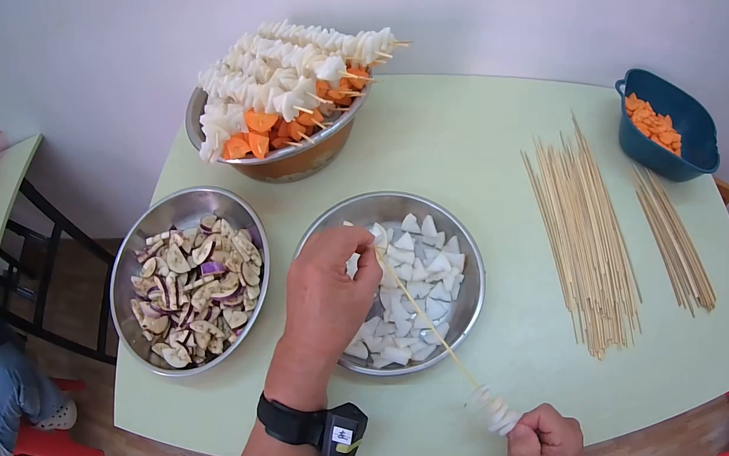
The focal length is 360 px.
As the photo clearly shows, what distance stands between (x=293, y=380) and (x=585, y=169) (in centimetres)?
48.0

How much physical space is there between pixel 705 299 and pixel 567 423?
0.324m

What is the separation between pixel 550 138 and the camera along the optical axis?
0.500m

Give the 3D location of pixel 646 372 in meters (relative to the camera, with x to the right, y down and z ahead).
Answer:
(0.336, 0.187, 0.321)

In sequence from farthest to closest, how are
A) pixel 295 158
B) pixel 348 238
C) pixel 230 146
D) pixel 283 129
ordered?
pixel 295 158 > pixel 283 129 > pixel 230 146 > pixel 348 238

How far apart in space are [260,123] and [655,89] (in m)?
0.641

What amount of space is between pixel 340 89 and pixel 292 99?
0.093m

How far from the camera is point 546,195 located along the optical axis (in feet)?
1.492

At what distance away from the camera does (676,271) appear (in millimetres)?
373

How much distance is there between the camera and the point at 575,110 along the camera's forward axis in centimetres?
52.2

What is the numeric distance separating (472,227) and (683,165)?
367 millimetres

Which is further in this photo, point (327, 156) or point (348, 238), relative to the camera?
point (327, 156)

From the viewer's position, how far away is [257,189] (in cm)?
50.8

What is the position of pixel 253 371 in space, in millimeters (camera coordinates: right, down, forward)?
(-143, 176, 414)

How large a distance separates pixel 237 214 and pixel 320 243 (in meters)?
0.228

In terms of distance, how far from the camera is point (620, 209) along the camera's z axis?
433mm

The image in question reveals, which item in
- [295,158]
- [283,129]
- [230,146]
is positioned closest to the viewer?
[230,146]

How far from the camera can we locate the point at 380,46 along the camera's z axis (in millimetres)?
397

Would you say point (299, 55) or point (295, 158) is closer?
point (299, 55)

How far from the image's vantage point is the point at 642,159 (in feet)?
1.479

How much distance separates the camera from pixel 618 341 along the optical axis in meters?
0.349

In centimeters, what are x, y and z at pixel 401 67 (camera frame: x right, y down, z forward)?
(4.9, -24.4, 51.4)
